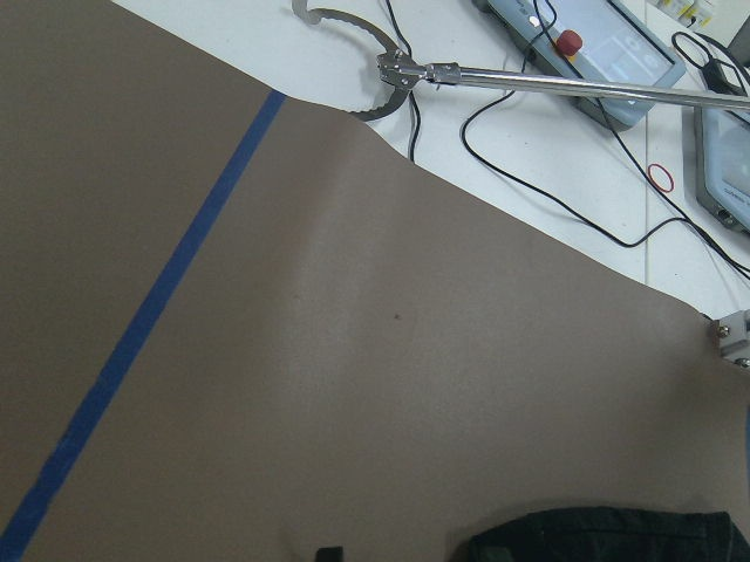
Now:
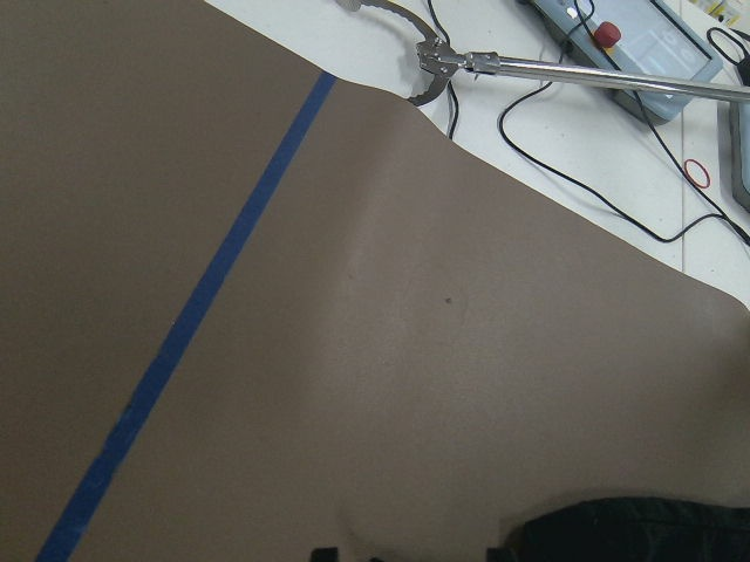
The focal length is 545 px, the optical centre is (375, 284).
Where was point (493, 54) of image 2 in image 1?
[454, 65]
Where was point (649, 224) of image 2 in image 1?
[613, 229]
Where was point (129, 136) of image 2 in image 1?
[70, 161]
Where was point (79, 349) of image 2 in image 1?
[14, 379]
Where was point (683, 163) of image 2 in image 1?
[647, 168]
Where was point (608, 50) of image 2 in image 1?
[570, 58]
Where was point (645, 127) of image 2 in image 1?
[608, 133]
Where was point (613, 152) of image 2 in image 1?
[576, 159]
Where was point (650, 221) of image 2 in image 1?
[614, 227]
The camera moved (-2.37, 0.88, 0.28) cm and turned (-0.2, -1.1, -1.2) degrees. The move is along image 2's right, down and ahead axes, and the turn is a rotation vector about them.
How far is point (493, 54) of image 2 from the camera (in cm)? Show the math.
Match in image 1: (454, 65)
Lens distortion: small
With the camera's turn undone = (454, 65) rotated by (0.2, 1.1, 1.2) degrees = (469, 64)
Shift in x = 469 - 493 = -24 px
Pixels from centre = 469 - 375 = 94 px
Depth = (focal length * move right - pixels from centre * move ahead) / shift = (545 * (-2.37) - 94 * 0.28) / (-24) = (-1291.65 - 26.32) / (-24) = -1317.97 / (-24) = 54.9 cm
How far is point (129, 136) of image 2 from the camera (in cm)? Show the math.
Match in image 1: (70, 161)
Lens distortion: small
With the camera's turn undone = (70, 161) rotated by (0.2, 1.1, 1.2) degrees = (86, 154)
Shift in x = 86 - 129 = -43 px
Pixels from centre = 86 - 375 = -289 px
Depth = (focal length * move right - pixels from centre * move ahead) / shift = (545 * (-2.37) - (-289) * 0.28) / (-43) = (-1291.65 - (-80.92)) / (-43) = -1210.73 / (-43) = 28.2 cm
